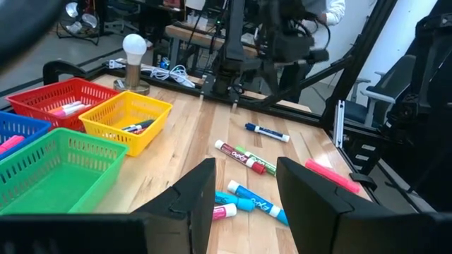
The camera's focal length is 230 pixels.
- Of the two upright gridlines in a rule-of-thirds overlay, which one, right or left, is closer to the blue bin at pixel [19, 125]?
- left
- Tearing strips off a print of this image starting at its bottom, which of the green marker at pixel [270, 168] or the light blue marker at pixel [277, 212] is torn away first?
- the light blue marker
